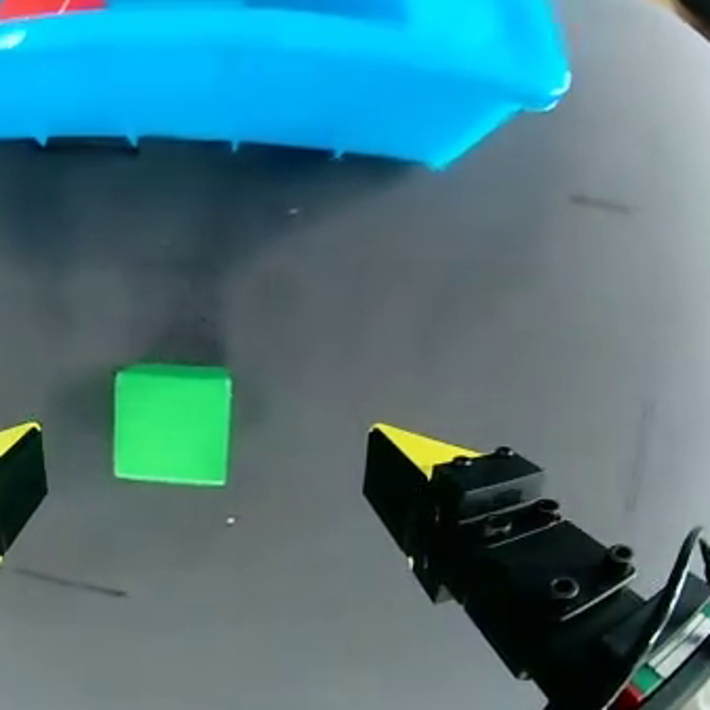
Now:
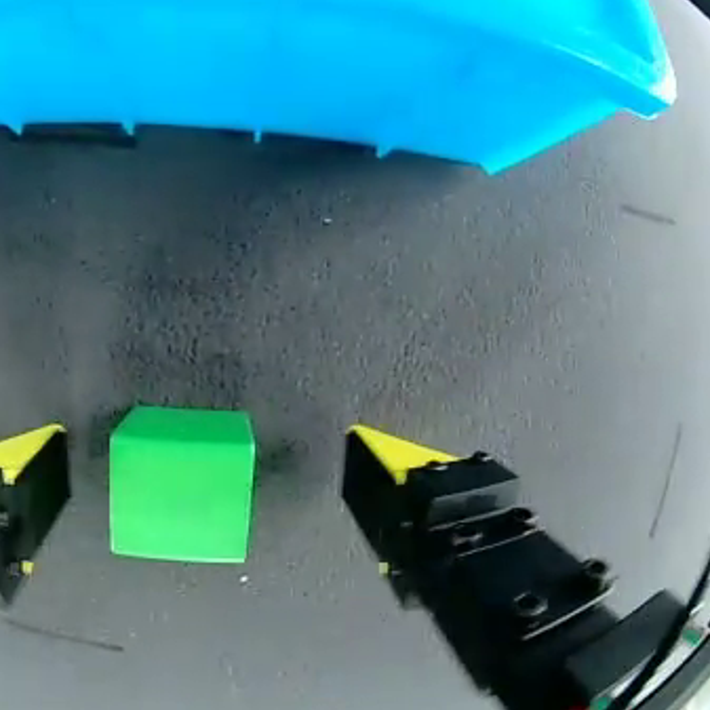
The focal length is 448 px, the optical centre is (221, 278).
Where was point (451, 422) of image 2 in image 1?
[416, 389]
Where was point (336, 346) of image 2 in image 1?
[305, 319]
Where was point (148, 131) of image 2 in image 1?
[148, 142]
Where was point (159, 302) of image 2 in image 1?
[155, 282]
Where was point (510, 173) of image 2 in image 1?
[455, 168]
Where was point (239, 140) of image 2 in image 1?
[220, 148]
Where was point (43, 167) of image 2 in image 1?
[59, 173]
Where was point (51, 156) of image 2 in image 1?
[66, 164]
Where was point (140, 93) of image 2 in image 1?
[139, 111]
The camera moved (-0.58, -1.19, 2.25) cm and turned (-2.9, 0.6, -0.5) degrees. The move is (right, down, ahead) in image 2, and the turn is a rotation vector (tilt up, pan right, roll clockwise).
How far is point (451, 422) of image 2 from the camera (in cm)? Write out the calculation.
In image 1: (416, 389)
Lens distortion: too large to triangulate
Depth by eye ≈ 11.1 cm
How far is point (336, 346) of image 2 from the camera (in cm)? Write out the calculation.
In image 1: (305, 319)
Lens distortion: small
Without the rotation = (305, 319) rotated by (2.9, -0.6, 0.5) degrees = (300, 297)
Shift in y = 297 - 346 = -49 px
Pixels from centre = 297 - 278 = 19 px
Depth = (focal length * move down - pixels from centre * move ahead) / shift = (448 * (-1.19) - 19 * 2.25) / (-49) = (-533.12 - 42.75) / (-49) = -575.87 / (-49) = 11.8 cm
